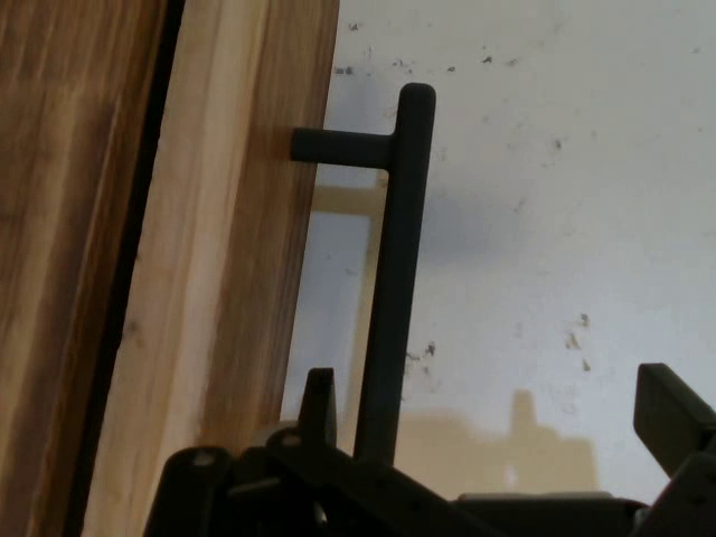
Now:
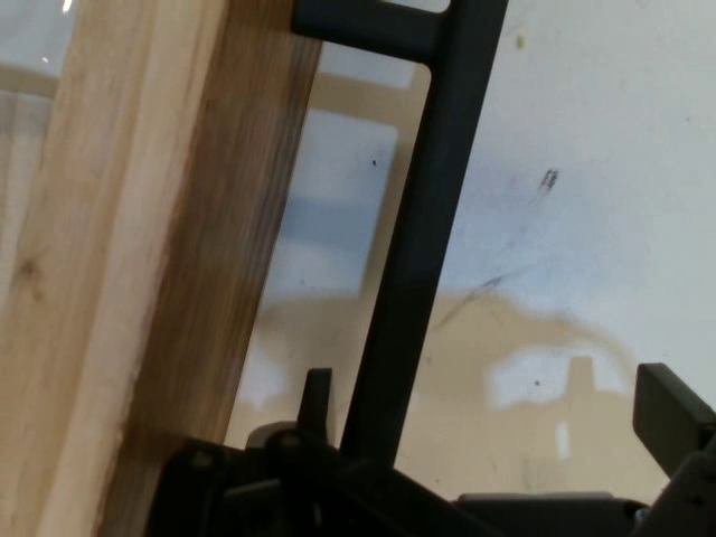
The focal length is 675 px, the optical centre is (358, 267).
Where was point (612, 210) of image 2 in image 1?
out of view
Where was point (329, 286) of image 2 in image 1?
out of view
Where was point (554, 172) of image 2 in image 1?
out of view
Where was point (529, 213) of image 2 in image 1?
out of view
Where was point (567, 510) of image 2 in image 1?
on the gripper
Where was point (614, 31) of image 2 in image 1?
out of view
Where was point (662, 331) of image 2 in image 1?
out of view
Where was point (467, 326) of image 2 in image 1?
out of view
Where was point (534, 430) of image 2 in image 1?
out of view
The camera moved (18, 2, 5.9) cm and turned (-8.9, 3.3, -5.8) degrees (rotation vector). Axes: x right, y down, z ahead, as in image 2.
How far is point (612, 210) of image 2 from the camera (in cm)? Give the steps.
Match in image 1: out of view, so can't triangulate
Depth: about 24.6 cm
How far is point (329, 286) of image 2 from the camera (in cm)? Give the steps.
Match in image 1: out of view, so can't triangulate
Depth: about 25.0 cm
